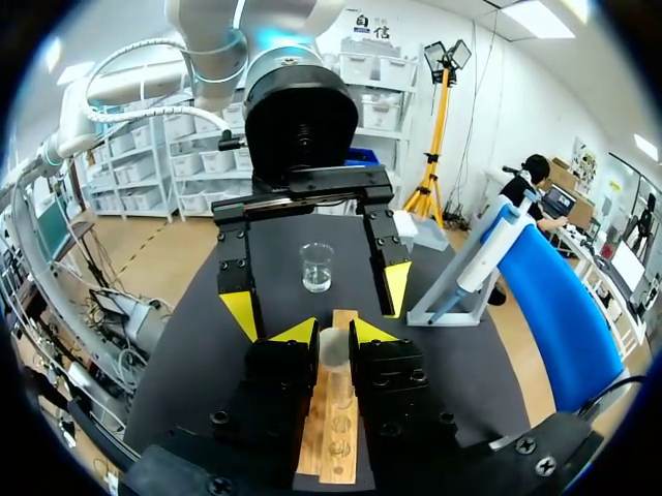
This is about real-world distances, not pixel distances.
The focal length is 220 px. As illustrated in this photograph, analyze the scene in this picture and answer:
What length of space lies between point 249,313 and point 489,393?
40.5cm

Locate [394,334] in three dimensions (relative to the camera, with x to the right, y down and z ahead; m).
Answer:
(0.108, 0.170, 0.363)

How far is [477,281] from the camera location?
0.224 meters

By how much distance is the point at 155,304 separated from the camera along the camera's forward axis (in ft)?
3.663

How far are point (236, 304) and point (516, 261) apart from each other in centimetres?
27.1

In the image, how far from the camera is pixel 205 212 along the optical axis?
2007 mm

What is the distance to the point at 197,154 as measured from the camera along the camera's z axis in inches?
68.72

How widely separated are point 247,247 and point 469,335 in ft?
1.405

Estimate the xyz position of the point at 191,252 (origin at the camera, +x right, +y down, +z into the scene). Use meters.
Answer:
(-1.290, 0.103, 1.660)

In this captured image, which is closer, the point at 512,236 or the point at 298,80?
the point at 298,80

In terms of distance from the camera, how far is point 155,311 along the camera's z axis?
80.9 centimetres

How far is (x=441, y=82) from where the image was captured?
1379 mm

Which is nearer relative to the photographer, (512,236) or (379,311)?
(512,236)

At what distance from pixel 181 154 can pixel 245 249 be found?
7.919 ft

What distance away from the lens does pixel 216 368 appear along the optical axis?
277 mm

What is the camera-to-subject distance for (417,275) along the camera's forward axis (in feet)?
1.631

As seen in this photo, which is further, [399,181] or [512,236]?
[399,181]

